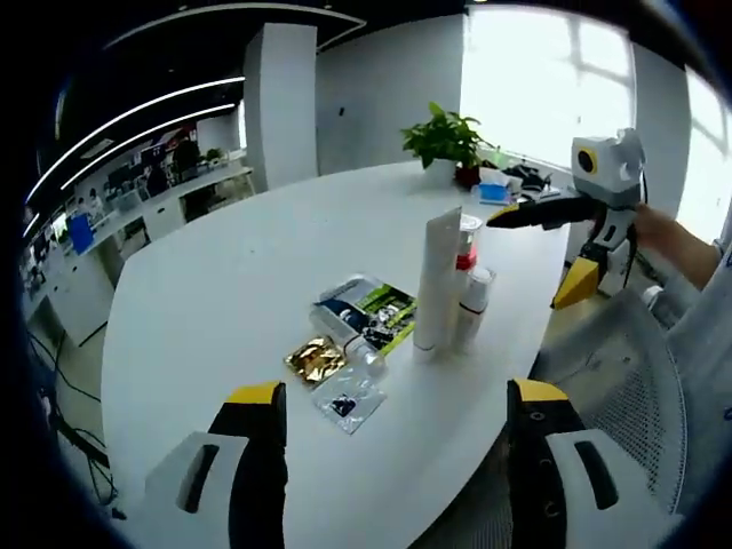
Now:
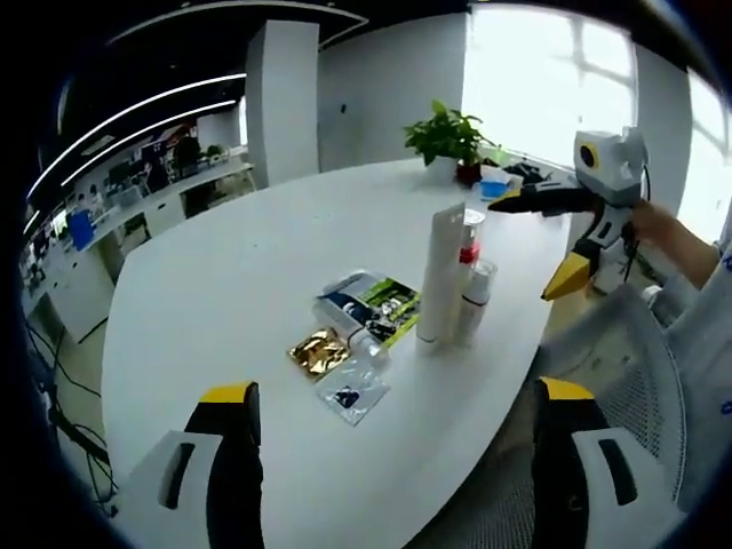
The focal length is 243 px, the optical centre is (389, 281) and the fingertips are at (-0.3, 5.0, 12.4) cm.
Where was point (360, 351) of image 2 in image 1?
[357, 359]
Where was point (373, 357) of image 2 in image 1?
[369, 365]
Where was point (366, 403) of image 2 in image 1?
[363, 411]
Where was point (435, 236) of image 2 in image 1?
[429, 243]
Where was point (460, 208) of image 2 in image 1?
[455, 214]
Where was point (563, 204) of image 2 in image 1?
[563, 214]
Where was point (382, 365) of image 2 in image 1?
[379, 373]
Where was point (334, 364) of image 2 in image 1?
[330, 372]
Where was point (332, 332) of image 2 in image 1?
[328, 339]
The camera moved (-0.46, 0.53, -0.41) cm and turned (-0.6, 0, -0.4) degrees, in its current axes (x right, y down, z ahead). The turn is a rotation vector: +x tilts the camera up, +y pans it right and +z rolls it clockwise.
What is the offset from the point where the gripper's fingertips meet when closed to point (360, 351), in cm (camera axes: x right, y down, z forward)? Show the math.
In image 1: (357, 359)
Lens distortion: small
Without the rotation = (357, 359) rotated by (0.6, 0, 0.4) degrees = (357, 356)
Parallax in y = 356 - 351 = 5 px, too small to triangulate
Estimated depth ≈ 28.1 cm
Right of the camera ≈ -3.4 cm
Down from the camera ≈ 8.4 cm
Offset = (right, down, depth) - fingertips = (-3.4, 8.4, 28.1) - (-0.3, 5.0, 12.4) = (-3.1, 3.4, 15.7) cm
Between the fingers? no
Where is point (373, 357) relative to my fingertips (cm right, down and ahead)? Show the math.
In image 1: (369, 365)
Lens distortion: small
Without the rotation = (369, 365) rotated by (0.6, 0, 0.4) degrees = (368, 362)
Parallax in x = 368 - 373 = -5 px, too small to triangulate
Estimated depth ≈ 28.0 cm
Right of the camera ≈ -1.9 cm
Down from the camera ≈ 9.1 cm
Offset = (right, down, depth) - fingertips = (-1.9, 9.1, 28.0) - (-0.3, 5.0, 12.4) = (-1.6, 4.1, 15.6) cm
Between the fingers? no
